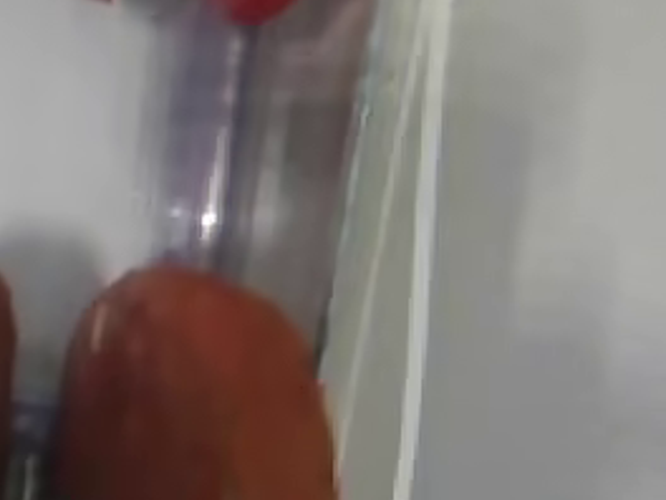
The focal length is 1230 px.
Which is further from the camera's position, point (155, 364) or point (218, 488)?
point (155, 364)

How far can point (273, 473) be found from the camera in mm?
156

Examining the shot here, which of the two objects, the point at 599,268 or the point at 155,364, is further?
the point at 599,268

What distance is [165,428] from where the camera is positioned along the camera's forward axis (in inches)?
6.74

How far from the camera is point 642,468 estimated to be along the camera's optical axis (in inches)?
10.31

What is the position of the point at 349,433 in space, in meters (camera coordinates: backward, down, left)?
(-0.249, 0.037, -0.003)

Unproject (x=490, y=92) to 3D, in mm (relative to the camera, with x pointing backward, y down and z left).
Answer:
(-252, -32, -32)

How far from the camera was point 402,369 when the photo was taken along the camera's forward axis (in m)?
0.25

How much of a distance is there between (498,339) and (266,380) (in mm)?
100

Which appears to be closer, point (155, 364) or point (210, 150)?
point (155, 364)

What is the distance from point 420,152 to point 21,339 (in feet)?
0.29

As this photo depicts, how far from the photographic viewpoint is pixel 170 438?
16.9cm

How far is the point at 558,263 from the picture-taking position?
25.6 cm

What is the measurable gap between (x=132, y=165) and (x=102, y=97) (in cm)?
1.4

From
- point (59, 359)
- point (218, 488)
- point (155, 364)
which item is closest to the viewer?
point (218, 488)

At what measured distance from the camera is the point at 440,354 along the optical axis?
253 millimetres

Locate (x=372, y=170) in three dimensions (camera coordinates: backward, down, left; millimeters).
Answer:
(-247, -16, -8)

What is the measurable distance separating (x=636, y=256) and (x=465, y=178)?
1.59 inches

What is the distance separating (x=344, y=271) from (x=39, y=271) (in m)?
0.06

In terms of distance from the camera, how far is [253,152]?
0.24 metres

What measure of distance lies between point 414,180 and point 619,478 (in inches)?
3.03

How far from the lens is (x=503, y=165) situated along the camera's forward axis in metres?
0.25

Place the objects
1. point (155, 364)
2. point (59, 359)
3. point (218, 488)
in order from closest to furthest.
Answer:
point (218, 488) → point (155, 364) → point (59, 359)
